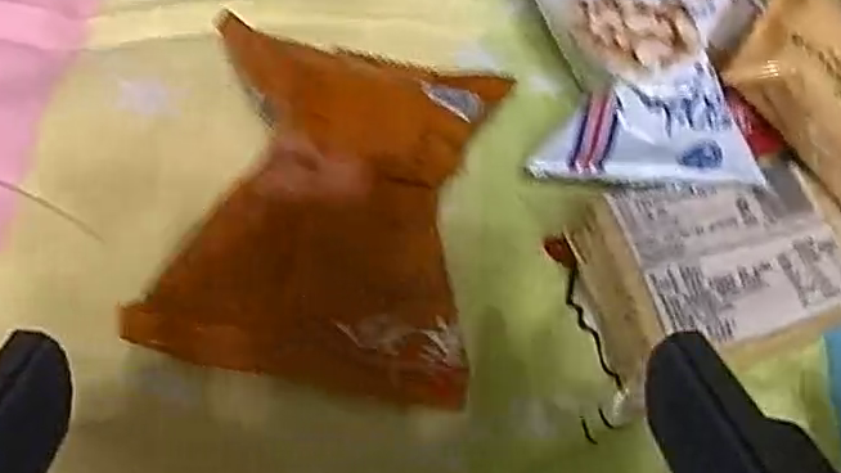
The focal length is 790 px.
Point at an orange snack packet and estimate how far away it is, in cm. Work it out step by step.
Position in the image: (313, 275)
Edges: (287, 379), (362, 55)
Span in pixels = sqrt((362 - 287)^2 + (379 - 55)^2) = 333 px
Real span ≈ 7.6 cm
Distance = focal length * real span / span in pixels = 790 * 7.6 / 333 = 18.0 cm
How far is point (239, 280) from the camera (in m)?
0.166
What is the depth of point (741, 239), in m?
0.205
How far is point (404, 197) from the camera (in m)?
0.164
